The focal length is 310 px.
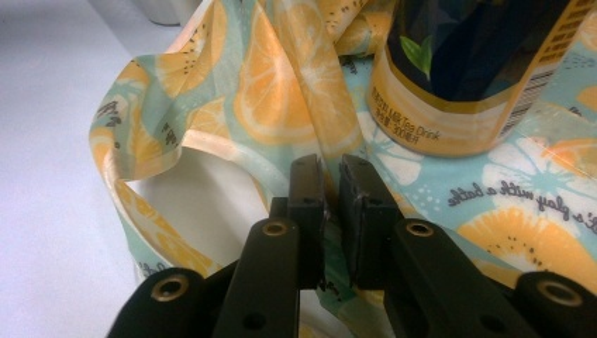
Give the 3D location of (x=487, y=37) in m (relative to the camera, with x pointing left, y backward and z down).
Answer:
(-0.051, -0.082, -0.035)

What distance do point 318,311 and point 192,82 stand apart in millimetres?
99

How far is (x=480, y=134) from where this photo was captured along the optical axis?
0.353ft

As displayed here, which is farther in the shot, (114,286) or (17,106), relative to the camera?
(17,106)

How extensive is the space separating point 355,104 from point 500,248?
0.076m

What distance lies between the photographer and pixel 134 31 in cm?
17.9

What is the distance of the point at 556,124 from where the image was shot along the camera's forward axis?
0.376ft

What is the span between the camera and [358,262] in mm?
73

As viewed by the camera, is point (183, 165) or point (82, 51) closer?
point (183, 165)

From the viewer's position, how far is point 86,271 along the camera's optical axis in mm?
106

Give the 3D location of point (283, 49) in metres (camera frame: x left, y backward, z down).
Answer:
(0.005, -0.101, -0.039)

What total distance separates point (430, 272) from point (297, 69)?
0.235 ft

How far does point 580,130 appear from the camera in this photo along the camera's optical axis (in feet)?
0.364

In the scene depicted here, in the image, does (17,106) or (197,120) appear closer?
(197,120)

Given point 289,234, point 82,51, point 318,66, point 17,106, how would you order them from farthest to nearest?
point 82,51, point 17,106, point 318,66, point 289,234

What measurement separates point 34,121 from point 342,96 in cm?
15.0

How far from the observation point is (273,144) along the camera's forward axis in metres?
0.095

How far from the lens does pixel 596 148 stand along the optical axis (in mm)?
108

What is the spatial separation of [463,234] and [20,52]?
0.244 meters

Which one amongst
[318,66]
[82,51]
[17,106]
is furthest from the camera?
[82,51]

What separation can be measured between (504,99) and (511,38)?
0.022 metres

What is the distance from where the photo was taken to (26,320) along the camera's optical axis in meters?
0.099

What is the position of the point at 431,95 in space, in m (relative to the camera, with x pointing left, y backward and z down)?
(-0.044, -0.100, -0.024)
